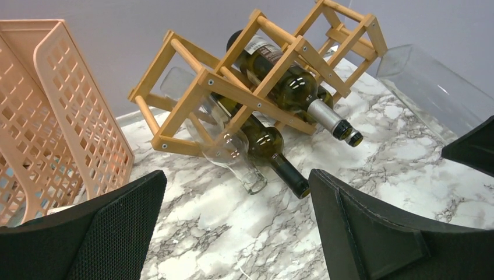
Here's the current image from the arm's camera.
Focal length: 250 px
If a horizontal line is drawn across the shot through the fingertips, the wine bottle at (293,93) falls above it.
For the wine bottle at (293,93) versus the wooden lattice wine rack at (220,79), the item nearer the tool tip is the wooden lattice wine rack.
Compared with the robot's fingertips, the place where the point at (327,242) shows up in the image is lower.
